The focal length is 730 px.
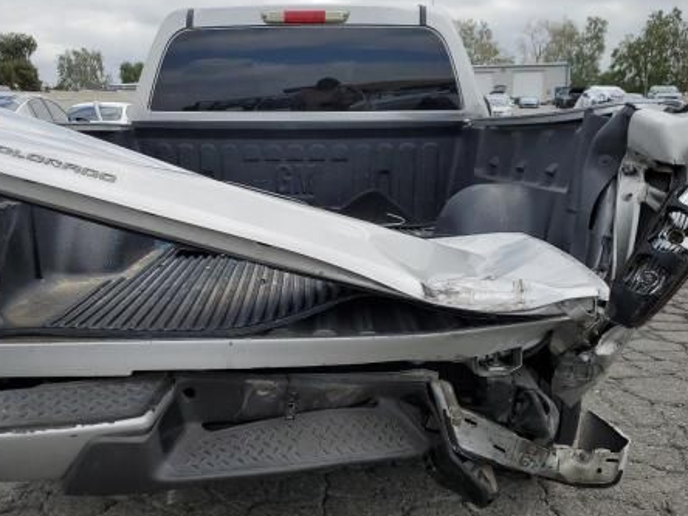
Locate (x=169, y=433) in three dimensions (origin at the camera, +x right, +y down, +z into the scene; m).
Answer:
(-0.53, 0.53, 2.17)

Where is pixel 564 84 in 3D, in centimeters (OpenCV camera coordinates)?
(1880, -1482, 6392)

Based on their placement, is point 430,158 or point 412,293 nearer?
point 412,293

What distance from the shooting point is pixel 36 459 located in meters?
2.01

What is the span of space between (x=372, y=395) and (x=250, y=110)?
2441mm

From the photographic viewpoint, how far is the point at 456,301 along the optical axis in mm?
2051

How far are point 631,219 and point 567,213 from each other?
418 millimetres

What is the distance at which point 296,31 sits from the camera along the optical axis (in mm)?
4218

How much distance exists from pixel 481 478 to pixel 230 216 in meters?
1.15

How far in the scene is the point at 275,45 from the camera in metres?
4.22

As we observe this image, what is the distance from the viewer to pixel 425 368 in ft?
7.70

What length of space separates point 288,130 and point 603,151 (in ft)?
7.15

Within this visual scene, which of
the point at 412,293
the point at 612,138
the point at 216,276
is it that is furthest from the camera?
the point at 216,276

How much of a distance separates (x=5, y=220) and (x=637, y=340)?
4259mm

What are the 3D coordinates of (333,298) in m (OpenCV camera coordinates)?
(-0.03, 0.13, 2.41)

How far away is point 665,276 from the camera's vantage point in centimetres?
214

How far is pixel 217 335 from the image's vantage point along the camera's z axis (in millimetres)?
2149

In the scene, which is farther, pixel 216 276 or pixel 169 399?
pixel 216 276

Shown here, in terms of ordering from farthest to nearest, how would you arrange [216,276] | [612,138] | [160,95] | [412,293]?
1. [160,95]
2. [216,276]
3. [612,138]
4. [412,293]

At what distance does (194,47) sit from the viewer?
13.9 ft

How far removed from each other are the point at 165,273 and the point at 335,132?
1.49 meters

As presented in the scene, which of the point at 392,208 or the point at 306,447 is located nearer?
the point at 306,447

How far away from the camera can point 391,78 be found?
431cm
